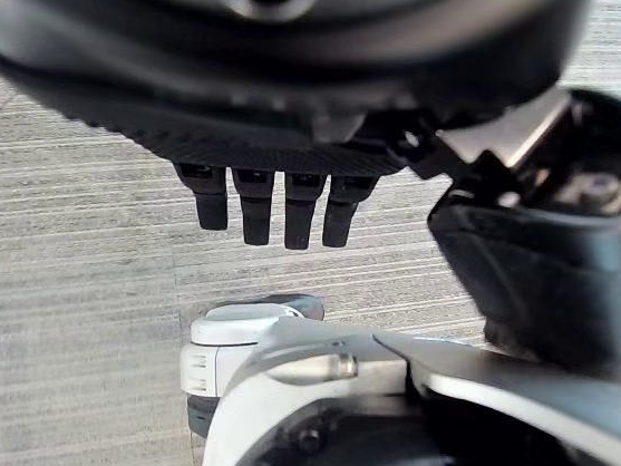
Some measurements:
Q: How much distance separates the camera from the surface at (535,419) (mm)?
A: 70 mm
Q: How much distance separates the camera from the surface at (409,34) (mm)?
A: 49 mm
Q: How far is it from the surface at (535,419) over to the surface at (506,201) (mm)?
A: 48 mm
Q: I'd like the distance from the camera to the surface at (506,201). Give it in mm.
A: 72 mm
Q: Looking at this photo, is the surface at (337,330) farther from the camera than the surface at (570,258)?
A: yes
Q: What's the camera depth reading for the surface at (542,118) (mm)?
A: 72 mm
